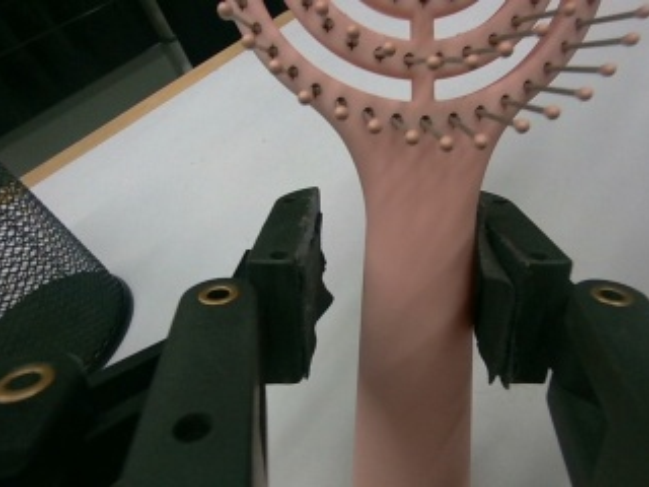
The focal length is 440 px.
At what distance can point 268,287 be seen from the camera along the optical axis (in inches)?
3.17

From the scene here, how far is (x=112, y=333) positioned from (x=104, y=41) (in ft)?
5.483

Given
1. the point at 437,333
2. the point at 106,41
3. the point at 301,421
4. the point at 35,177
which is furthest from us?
the point at 106,41

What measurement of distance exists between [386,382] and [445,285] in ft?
0.081

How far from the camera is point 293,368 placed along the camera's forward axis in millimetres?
84

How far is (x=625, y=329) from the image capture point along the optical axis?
62 mm

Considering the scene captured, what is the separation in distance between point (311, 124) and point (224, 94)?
0.123m

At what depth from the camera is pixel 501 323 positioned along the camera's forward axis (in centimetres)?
7.9

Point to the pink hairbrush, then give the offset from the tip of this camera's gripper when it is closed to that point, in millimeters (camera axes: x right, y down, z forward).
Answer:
(414, 305), offset (-1, 6, -22)

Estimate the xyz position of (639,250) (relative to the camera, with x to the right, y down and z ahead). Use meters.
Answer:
(0.120, 0.003, 0.157)

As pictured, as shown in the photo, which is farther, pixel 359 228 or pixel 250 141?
pixel 250 141

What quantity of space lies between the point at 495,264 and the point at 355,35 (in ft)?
0.171

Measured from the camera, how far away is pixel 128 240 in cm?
26.5

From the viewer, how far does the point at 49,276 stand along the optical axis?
187 millimetres

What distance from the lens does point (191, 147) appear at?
32.8 cm

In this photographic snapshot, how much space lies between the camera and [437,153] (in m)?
0.086

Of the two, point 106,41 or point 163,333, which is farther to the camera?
point 106,41

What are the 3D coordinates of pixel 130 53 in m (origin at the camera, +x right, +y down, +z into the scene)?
(-0.684, -0.676, 1.609)
